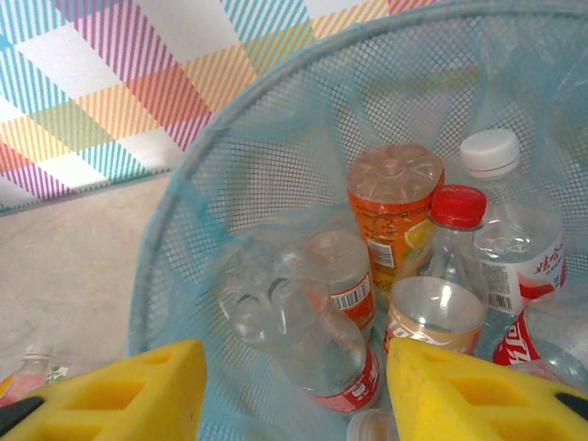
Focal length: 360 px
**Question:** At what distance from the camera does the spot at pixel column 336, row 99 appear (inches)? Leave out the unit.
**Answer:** 8.6

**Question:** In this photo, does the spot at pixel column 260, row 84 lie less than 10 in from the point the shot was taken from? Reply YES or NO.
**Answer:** YES

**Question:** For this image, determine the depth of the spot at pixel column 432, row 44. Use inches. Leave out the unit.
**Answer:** 7.8

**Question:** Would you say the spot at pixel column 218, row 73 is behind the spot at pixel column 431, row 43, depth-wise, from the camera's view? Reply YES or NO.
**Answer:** YES

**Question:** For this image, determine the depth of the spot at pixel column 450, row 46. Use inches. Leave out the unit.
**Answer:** 7.7

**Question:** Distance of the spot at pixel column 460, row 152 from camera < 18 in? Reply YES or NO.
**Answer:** YES

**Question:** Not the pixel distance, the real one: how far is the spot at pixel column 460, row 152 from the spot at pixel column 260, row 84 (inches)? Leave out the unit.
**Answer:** 5.3

